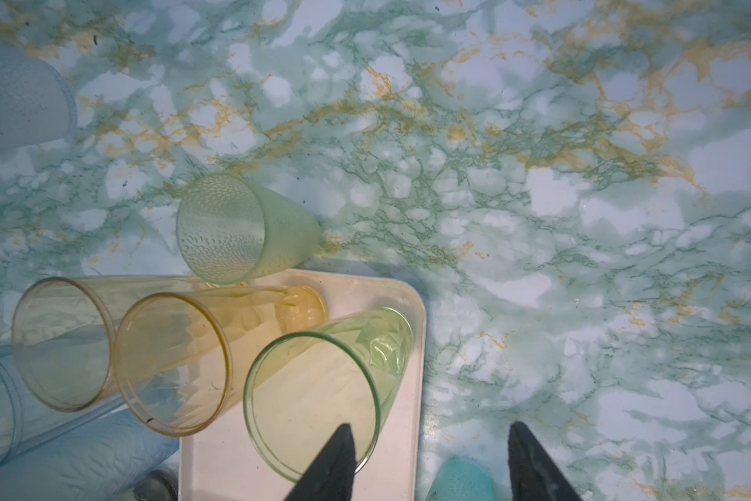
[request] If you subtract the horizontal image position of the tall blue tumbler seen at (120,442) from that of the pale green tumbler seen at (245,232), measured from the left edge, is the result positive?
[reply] yes
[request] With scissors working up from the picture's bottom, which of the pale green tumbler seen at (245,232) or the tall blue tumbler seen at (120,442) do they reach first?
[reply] the tall blue tumbler
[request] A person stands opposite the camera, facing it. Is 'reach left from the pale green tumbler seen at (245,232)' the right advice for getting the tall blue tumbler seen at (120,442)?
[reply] no
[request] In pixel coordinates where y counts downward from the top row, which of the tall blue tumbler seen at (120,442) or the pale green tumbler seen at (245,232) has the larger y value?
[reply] the tall blue tumbler
